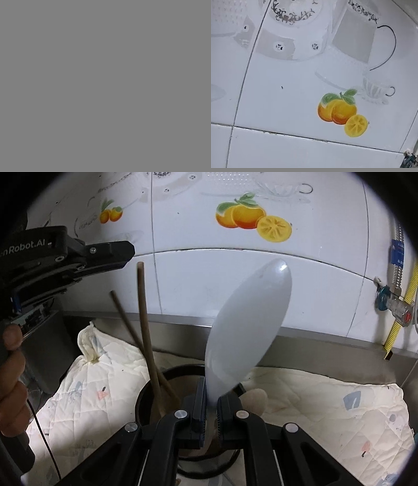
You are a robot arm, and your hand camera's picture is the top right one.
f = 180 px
<question>Report the depth value at the point at (x=337, y=99). (in centimetres)</question>
<answer>24.5 centimetres</answer>
<question>Report the depth value at the point at (x=292, y=131). (in centimetres)</question>
<answer>22.5 centimetres</answer>
<question>Report the depth value at the point at (x=348, y=119). (in centimetres)</question>
<answer>26.0 centimetres</answer>
<question>Report the depth value at the point at (x=228, y=32). (in centimetres)</question>
<answer>17.2 centimetres</answer>
<question>Report the depth value at the point at (x=274, y=63). (in centimetres)</question>
<answer>20.0 centimetres</answer>
<question>Report the depth value at the point at (x=351, y=67). (in centimetres)</question>
<answer>24.4 centimetres</answer>
<question>How far off is the point at (x=263, y=131) from whoever took this picture? (in centimetres)</question>
<answer>20.9 centimetres</answer>
